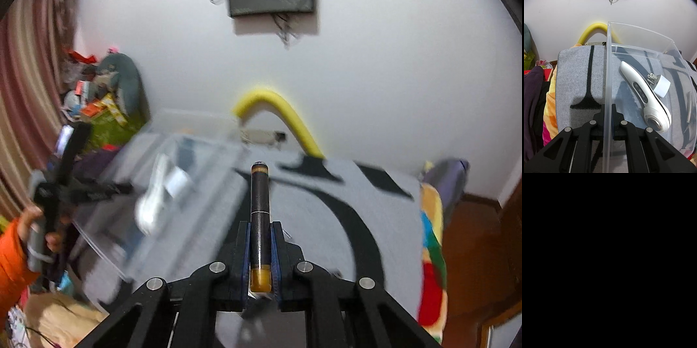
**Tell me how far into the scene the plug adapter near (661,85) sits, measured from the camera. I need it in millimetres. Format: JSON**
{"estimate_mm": 128}

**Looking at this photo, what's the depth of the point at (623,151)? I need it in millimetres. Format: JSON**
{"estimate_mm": 112}

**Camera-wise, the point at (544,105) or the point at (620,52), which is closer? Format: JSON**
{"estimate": "point at (620,52)"}

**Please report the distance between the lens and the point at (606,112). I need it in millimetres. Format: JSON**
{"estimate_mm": 82}

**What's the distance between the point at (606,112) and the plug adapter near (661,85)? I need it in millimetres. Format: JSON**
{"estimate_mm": 111}

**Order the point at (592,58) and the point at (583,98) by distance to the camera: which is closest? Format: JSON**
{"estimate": "point at (583,98)"}

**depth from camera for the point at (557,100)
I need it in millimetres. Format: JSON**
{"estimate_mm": 144}

